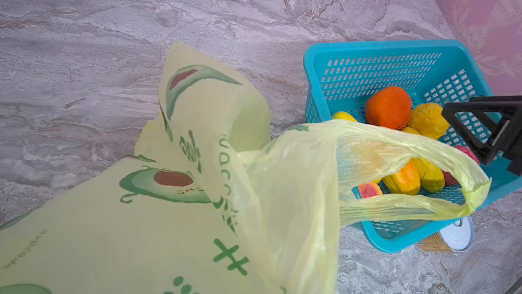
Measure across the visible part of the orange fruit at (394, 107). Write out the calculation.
Actual span ≈ 7.3 cm
Edge pixels: (366, 103), (411, 110)
Span in the image = √((411 − 366)² + (110 − 103)²) = 46 px
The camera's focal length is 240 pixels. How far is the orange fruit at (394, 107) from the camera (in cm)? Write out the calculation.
Distance = focal length × actual span ÷ span in the image = 240 × 7.3 ÷ 46 = 38.1 cm
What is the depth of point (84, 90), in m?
0.303
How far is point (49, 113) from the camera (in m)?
0.283
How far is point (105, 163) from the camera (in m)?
0.287
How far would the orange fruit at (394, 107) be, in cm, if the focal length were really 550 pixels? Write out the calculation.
Distance = focal length × actual span ÷ span in the image = 550 × 7.3 ÷ 46 = 87.3 cm
